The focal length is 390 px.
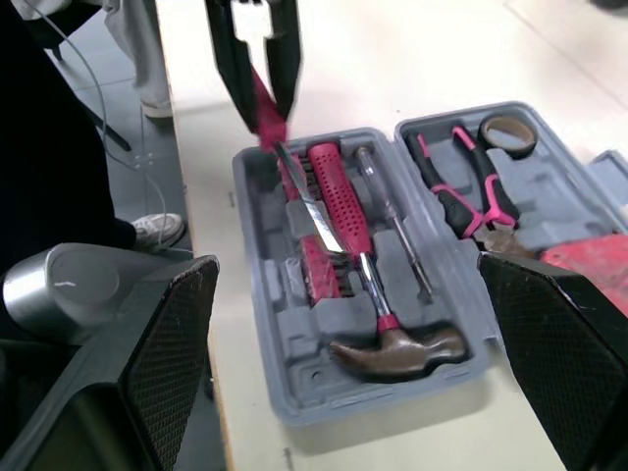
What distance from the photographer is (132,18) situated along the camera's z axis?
1.062 metres

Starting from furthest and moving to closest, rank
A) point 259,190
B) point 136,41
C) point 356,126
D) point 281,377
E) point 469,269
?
point 136,41 > point 356,126 > point 259,190 > point 469,269 > point 281,377

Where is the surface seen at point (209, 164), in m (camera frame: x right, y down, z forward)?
(-0.082, -0.064, 0.315)

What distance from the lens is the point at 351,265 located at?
0.247 metres

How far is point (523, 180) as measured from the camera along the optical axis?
0.277 metres

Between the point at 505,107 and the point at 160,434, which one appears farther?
the point at 505,107

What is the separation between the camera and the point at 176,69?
0.394m

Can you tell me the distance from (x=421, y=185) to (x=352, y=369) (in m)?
0.138

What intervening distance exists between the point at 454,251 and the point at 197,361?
0.199 metres

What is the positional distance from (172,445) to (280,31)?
0.204 metres

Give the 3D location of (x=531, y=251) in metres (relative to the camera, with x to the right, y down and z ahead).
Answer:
(0.140, 0.005, 0.242)

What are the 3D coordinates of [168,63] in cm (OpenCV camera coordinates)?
(-14.8, -18.8, 40.0)

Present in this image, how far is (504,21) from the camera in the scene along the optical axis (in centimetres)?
41.8

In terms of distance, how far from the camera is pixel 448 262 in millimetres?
239

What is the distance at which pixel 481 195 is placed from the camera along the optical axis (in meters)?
0.269

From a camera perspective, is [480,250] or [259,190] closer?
[480,250]

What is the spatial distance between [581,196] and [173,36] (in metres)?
0.428

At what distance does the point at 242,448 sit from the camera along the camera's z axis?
199mm

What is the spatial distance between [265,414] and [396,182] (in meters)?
0.173

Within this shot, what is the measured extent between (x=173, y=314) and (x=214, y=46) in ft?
0.578

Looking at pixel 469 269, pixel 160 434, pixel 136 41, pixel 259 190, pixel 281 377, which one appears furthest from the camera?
pixel 136 41

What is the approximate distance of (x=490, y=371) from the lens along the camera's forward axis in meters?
0.210

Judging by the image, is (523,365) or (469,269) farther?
(469,269)
